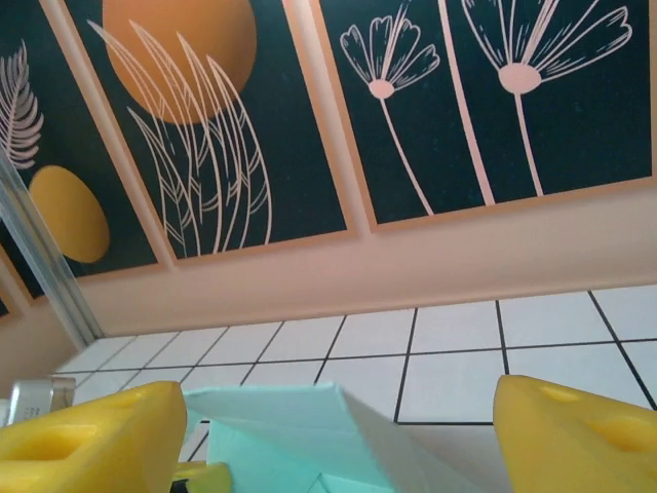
the surface at (473, 336) z distance from camera (centimetres): 44.7
depth separation the surface at (514, 362) to the surface at (51, 367) (centimetres): 34.1
greater camera distance (the surface at (357, 66), the surface at (23, 19)): surface at (23, 19)
